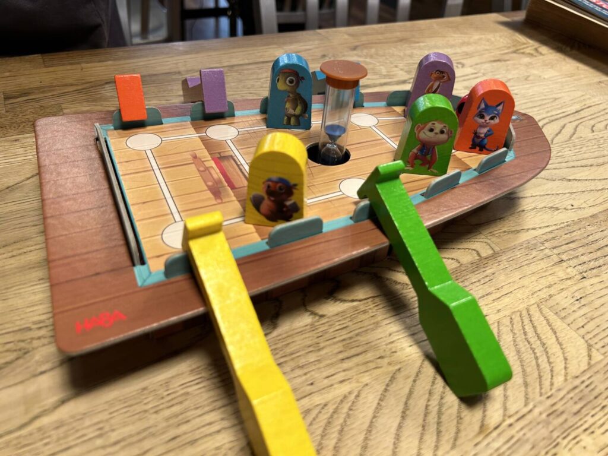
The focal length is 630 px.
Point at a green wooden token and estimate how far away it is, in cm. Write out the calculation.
Position in the image: (437, 292)
Opposite edges: (374, 170), (487, 390)
Size in the image = sqrt((487 - 374)^2 + (390 - 170)^2) = 247 px
True size: about 11.6 cm
Distance = focal length * true size / size in the image = 630 * 11.6 / 247 = 29.6 cm
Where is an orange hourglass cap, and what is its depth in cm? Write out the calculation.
Position in the image: (343, 73)
Opposite edges: (321, 70), (366, 75)
Size in the image = sqrt((366 - 321)^2 + (75 - 70)^2) = 45 px
True size: about 2.5 cm
Distance = focal length * true size / size in the image = 630 * 2.5 / 45 = 35.0 cm
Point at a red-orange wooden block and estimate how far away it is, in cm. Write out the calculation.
Position in the image: (485, 118)
Opposite edges: (472, 151), (499, 79)
Size in the image = sqrt((499 - 472)^2 + (151 - 79)^2) = 77 px
True size: about 4.7 cm
Distance = focal length * true size / size in the image = 630 * 4.7 / 77 = 38.5 cm
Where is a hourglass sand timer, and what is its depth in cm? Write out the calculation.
Position in the image: (338, 107)
Opposite edges: (329, 163), (345, 60)
Size in the image = sqrt((345 - 329)^2 + (163 - 60)^2) = 104 px
True size: about 6.1 cm
Distance = focal length * true size / size in the image = 630 * 6.1 / 104 = 37.0 cm
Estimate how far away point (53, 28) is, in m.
0.51
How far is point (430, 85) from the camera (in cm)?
40.2
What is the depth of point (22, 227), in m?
0.34
